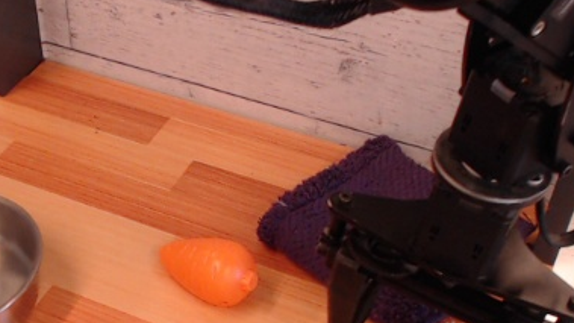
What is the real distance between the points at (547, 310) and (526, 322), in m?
0.01
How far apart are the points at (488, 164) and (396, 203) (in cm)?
6.3
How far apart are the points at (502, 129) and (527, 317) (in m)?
0.08
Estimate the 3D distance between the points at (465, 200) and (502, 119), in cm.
3.6
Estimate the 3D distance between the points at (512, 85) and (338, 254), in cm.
10.2
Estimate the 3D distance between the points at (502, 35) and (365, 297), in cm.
12.3
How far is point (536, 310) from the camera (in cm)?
34.3
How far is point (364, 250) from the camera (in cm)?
36.2
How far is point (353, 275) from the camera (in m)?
0.36
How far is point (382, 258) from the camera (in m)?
0.37
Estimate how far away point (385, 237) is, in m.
0.35
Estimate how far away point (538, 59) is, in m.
0.30
